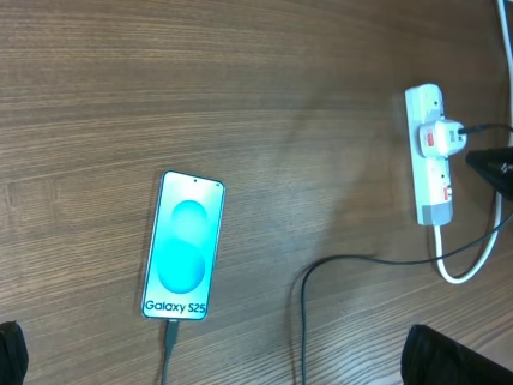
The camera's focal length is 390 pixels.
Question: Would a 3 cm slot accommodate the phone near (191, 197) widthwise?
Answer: nope

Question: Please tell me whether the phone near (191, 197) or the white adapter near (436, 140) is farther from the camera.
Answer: the white adapter

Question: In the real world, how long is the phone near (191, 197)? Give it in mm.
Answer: 143 mm

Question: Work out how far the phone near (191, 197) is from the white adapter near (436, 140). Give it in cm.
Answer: 35.4 cm

